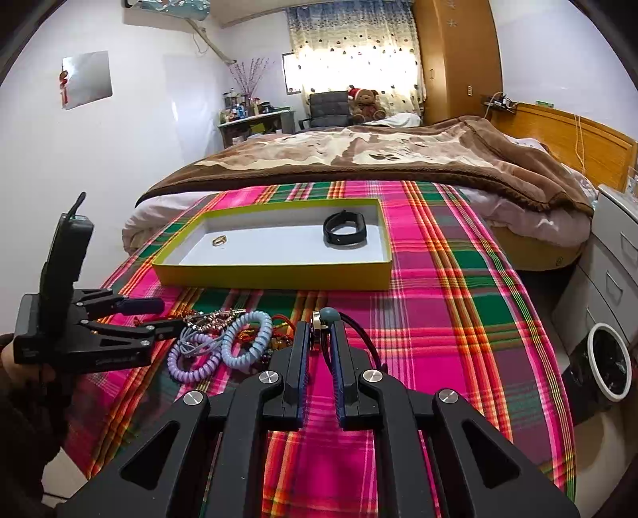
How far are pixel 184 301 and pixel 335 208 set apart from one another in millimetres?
231

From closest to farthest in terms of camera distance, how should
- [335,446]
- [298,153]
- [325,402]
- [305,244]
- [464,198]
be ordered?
[335,446], [325,402], [305,244], [464,198], [298,153]

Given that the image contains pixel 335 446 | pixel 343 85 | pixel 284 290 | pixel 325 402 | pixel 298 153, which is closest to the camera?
pixel 335 446

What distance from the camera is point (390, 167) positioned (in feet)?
1.884

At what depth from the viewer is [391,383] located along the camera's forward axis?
0.072m

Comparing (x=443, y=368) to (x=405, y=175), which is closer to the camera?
(x=443, y=368)

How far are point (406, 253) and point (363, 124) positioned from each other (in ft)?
7.501

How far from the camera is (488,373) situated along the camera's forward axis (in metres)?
0.138

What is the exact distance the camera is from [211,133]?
6.747 ft

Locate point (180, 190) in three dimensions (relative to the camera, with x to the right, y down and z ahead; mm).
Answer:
(-463, -259, 705)

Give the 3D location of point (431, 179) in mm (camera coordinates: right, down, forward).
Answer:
(283, -219, 537)

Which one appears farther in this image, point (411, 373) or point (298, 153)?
point (298, 153)

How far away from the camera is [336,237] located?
286 millimetres

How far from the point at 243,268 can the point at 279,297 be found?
4.5cm

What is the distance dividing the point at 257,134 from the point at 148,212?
208.8 cm

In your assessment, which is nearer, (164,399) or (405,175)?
(164,399)

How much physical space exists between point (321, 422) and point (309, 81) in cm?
291.0

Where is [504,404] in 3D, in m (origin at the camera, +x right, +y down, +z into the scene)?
(0.132, 0.096, 0.114)

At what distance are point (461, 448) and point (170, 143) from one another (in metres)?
2.198

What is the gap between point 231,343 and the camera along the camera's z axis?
0.623 ft

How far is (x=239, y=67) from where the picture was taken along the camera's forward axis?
80.29 inches

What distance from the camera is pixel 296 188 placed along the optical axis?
1.579ft

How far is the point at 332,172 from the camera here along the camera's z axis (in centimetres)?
60.0
